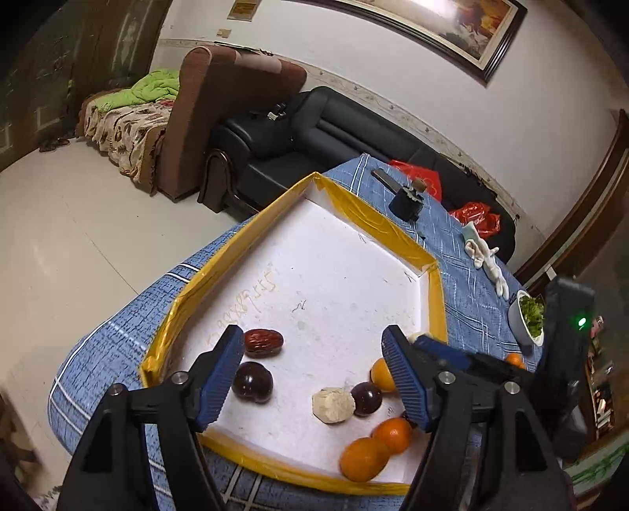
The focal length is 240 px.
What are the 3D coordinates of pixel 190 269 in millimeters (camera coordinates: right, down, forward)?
(-110, 4, 196)

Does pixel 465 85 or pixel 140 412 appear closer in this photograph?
pixel 140 412

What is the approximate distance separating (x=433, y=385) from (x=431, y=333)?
21.5 cm

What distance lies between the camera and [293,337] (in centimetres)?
19.4

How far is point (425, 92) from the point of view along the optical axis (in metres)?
1.24

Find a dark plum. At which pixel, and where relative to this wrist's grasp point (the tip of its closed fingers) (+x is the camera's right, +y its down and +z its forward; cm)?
(252, 383), offset (-3.8, 4.0, 0.5)

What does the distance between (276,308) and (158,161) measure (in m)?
1.40

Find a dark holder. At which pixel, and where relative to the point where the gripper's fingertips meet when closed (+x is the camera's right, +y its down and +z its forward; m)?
(407,201), offset (0.194, -0.166, 0.330)

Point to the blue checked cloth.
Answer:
(464,283)

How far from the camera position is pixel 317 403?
15.8 cm

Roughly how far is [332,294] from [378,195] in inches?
13.07

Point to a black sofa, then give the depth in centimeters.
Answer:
[299, 134], 138.2 centimeters

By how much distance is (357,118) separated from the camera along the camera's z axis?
132.6cm

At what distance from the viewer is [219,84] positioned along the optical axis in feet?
2.79

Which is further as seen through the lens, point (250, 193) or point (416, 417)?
point (250, 193)

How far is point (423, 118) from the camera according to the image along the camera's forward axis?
1352mm

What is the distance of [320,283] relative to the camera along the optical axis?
24.9cm

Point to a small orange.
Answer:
[515,360]

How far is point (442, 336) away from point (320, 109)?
5.128ft

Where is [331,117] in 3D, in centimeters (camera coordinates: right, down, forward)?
(11.3, -95.4, 135.3)

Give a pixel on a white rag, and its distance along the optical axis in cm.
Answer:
(484, 256), 53.7 cm

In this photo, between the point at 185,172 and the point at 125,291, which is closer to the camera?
the point at 125,291

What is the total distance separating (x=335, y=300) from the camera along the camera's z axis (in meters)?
0.24
